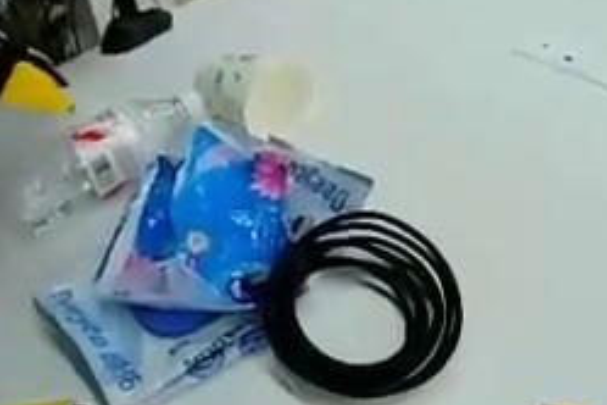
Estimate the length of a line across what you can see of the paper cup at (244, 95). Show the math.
Actual size ≈ 9.5 cm
Opposite edges: (198, 95), (310, 95)
Apparent size = 310 - 198 = 112 px
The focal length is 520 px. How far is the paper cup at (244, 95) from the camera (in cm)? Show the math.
Distance = focal length * actual size / apparent size = 520 * 9.5 / 112 = 44.1 cm
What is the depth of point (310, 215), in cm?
33.5
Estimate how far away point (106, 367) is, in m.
0.26
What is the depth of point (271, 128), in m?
0.44
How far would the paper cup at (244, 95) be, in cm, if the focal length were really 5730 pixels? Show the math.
Distance = focal length * actual size / apparent size = 5730 * 9.5 / 112 = 486.0 cm
